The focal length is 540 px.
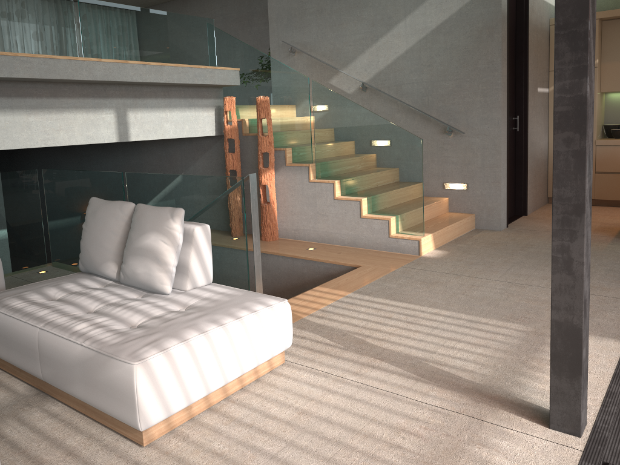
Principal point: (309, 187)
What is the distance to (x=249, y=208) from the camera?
6424 mm

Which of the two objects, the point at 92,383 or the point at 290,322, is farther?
the point at 290,322

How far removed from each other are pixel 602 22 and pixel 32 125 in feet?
23.0

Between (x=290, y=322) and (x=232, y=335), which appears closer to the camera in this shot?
(x=232, y=335)

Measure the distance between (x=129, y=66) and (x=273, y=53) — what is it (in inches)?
118

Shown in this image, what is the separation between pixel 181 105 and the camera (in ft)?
19.6

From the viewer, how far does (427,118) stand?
641 cm

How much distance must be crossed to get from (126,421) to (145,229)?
3.89ft

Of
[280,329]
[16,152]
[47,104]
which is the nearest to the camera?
[280,329]

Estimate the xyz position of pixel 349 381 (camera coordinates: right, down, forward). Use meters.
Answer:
(0.20, 0.99, 2.74)

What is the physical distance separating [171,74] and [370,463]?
4.38m

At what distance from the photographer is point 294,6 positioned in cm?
738

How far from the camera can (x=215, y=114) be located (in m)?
6.37

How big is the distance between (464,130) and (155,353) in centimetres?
481

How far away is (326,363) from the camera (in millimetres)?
2954

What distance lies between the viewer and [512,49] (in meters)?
6.53

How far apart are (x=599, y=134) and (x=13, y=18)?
708cm

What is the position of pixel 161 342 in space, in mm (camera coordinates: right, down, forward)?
(-644, 674, 2320)

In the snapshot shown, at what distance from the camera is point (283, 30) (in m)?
7.56

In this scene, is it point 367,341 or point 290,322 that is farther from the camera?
point 367,341

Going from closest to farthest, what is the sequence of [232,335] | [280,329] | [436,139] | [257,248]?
[232,335]
[280,329]
[257,248]
[436,139]

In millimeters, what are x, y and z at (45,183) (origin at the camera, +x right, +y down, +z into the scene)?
(-2580, -43, 5212)

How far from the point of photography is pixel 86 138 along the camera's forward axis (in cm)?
508
